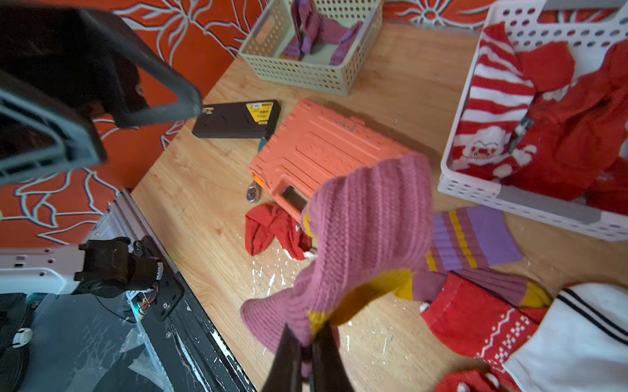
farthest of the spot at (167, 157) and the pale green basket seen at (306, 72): The spot at (167, 157).
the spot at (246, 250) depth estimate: 0.439 m.
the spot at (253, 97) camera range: 0.594 m.
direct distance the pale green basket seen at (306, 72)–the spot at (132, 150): 0.543 m.
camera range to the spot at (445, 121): 0.388 m.
